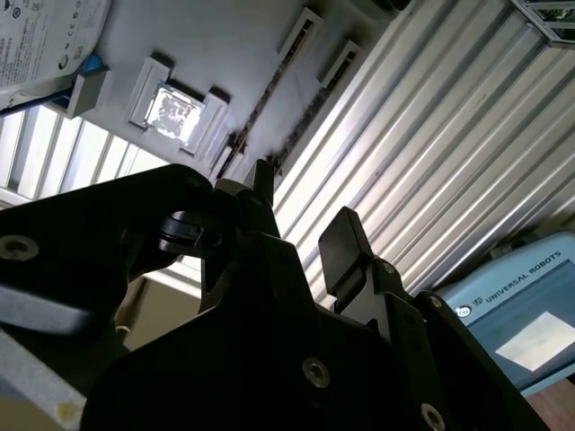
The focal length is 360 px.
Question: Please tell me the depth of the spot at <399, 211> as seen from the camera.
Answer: 34.0 cm

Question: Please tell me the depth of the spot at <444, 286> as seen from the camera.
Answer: 39.2 cm

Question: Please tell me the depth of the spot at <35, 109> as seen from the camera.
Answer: 28.1 cm

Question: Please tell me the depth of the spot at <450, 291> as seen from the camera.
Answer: 35.7 cm

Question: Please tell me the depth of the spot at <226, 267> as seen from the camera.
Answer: 9.9 cm

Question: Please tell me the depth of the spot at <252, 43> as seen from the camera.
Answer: 25.6 cm

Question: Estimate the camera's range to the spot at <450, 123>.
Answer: 29.8 cm

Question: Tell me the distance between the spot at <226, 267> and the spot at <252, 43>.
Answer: 20.9 cm

